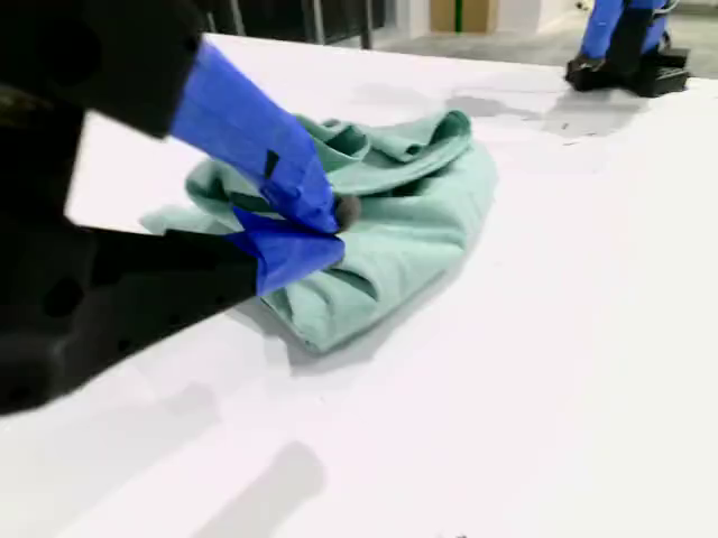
<question>Need depth of the spot at pixel (625,389) from the camera. Report lengths in millimetres. Number only.</question>
<answer>144</answer>
<question>Report the depth value at the spot at pixel (661,210). Report lengths in millimetres. Number only.</question>
<answer>236</answer>
<question>Need the closer of the spot at pixel (680,500) and the spot at pixel (582,379) to the camera.</question>
<answer>spot at pixel (680,500)</answer>
<question>Which one is deeper in the image, the spot at pixel (431,434) or the spot at pixel (374,334)?</question>
<answer>spot at pixel (374,334)</answer>
<question>What is the depth value of the spot at pixel (592,434) (millimetres)? Number only.</question>
<answer>131</answer>
<question>Estimate how far the spot at pixel (431,434) lies from the spot at pixel (680,500) in the physical scene. Report lengths in millimetres. Number only.</question>
<answer>59</answer>
